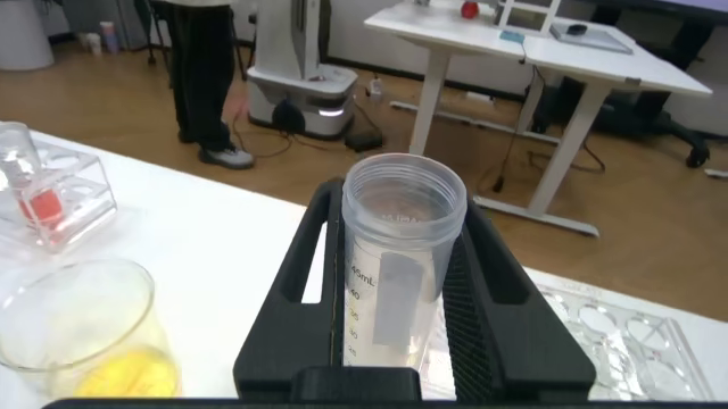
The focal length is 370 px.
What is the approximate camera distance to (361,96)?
2717 mm

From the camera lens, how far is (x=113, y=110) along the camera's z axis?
211.6 centimetres

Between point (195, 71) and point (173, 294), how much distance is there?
1348 mm

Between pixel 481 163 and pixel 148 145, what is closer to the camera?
pixel 148 145

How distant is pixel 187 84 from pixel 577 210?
6.212 feet

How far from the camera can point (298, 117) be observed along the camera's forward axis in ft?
6.667

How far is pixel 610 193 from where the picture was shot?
78.93 inches

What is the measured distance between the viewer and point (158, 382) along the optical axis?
0.255 meters

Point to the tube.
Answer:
[398,261]

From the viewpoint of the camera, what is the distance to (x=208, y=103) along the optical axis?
155.1cm

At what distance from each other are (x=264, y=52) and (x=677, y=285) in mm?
2181

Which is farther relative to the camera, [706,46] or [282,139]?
[706,46]

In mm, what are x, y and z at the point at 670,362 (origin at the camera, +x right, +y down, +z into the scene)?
(235, 117, 277)

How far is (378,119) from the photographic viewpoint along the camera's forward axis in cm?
239.7

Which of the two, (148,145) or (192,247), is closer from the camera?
(192,247)

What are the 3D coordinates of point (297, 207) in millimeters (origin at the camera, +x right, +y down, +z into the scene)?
(-82, -1, 475)

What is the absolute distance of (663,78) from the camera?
4.084 feet

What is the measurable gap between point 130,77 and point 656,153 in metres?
3.623
